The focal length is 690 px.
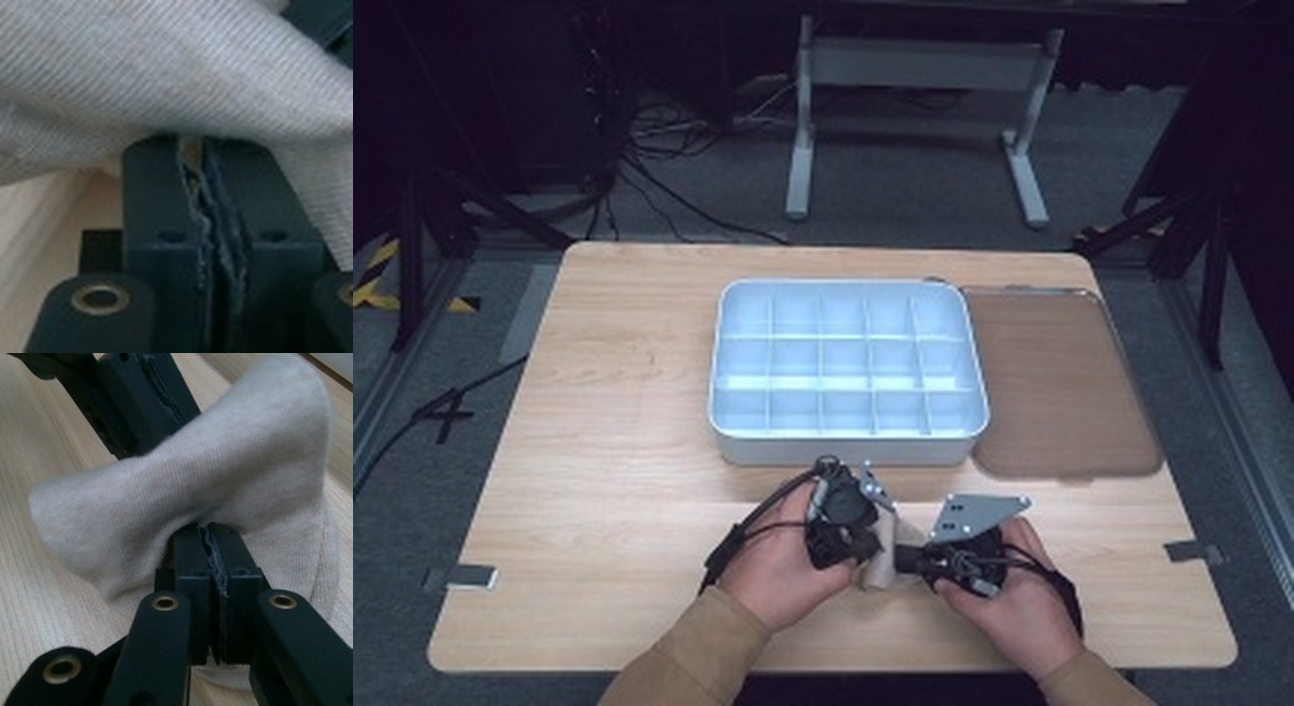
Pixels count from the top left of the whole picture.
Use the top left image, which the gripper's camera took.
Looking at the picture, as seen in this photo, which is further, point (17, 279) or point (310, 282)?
point (17, 279)

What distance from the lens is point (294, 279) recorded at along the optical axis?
7.9 centimetres

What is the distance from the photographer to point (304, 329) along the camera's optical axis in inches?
3.16

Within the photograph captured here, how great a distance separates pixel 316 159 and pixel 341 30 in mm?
21

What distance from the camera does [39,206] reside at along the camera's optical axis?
0.133 meters

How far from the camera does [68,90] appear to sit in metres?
0.091

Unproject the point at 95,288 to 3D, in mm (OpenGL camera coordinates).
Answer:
(-9, -13, -76)

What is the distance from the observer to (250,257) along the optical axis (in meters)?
0.079

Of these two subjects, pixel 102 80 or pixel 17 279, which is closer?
pixel 102 80

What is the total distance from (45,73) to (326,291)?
45 millimetres

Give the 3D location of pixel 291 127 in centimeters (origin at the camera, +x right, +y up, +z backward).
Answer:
(1.5, 0.6, -9.2)

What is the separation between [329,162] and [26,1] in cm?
4.5

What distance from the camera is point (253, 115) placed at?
92 mm

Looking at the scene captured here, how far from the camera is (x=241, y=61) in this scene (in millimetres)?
88

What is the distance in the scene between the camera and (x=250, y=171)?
9.4 cm

